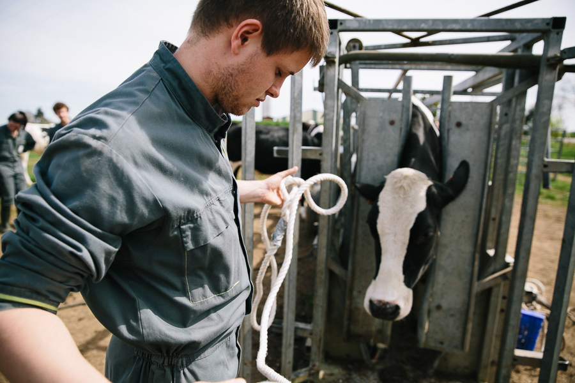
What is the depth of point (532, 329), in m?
2.470
